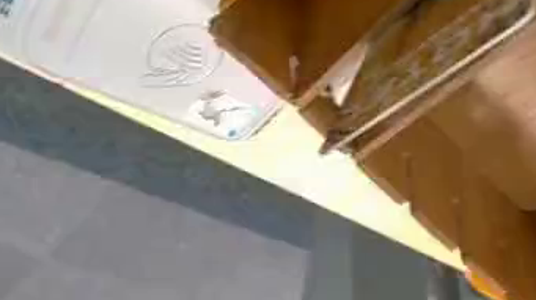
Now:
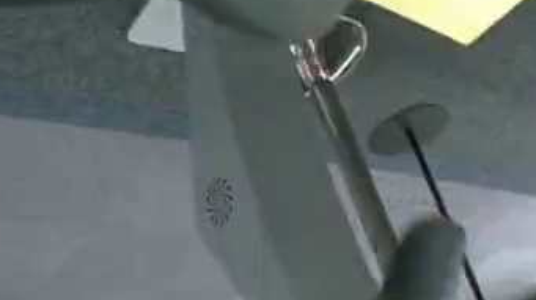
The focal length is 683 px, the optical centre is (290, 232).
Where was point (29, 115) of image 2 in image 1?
[162, 193]
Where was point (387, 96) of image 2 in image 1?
hidden
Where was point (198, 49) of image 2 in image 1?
hidden
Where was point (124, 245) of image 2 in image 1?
out of view
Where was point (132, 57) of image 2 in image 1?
hidden
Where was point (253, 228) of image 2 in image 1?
out of view
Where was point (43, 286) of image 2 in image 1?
out of view
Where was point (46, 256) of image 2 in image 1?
out of view
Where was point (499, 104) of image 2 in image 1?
out of view
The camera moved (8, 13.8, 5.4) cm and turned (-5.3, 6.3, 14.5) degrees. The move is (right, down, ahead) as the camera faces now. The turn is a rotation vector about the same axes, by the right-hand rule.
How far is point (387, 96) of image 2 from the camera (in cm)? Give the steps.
In image 1: hidden, so can't triangulate
Estimated depth: about 208.0 cm
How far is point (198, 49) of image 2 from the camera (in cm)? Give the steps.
In image 1: hidden, so can't triangulate
Estimated depth: about 133.4 cm
